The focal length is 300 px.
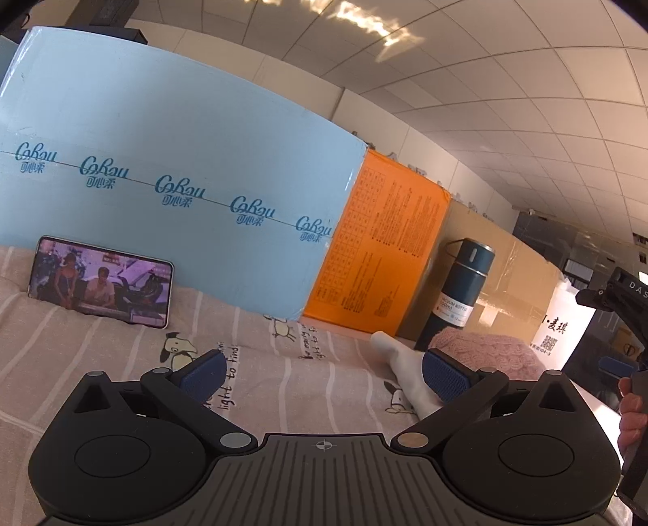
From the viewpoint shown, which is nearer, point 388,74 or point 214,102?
point 214,102

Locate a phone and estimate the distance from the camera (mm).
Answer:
(101,283), 241 mm

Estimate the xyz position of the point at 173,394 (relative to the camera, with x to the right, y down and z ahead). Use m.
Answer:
(-0.045, 0.034, 0.077)

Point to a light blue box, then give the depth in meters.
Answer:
[162, 162], 0.257 meters

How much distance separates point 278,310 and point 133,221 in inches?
8.64

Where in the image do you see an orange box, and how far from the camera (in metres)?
[385,251], 0.489 metres

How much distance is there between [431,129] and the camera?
389.8 centimetres

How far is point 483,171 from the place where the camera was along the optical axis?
14.741ft

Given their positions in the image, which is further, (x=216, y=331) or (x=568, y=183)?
(x=568, y=183)

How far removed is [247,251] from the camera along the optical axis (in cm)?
34.7

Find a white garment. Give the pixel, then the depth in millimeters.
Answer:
(405,376), 320 millimeters

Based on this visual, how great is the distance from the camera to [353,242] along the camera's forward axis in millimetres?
473

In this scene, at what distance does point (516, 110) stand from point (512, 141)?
807mm

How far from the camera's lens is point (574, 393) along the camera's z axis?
0.066m

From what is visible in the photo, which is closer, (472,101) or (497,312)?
(497,312)

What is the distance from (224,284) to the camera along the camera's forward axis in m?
0.345

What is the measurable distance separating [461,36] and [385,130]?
235.3 centimetres

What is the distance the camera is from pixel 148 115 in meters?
0.229

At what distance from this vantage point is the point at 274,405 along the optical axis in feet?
0.759

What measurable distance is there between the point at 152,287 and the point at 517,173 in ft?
16.290

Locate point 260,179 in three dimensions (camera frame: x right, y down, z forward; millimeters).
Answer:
(-73, -111, 322)

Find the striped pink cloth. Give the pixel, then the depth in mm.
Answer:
[122,356], 195 mm
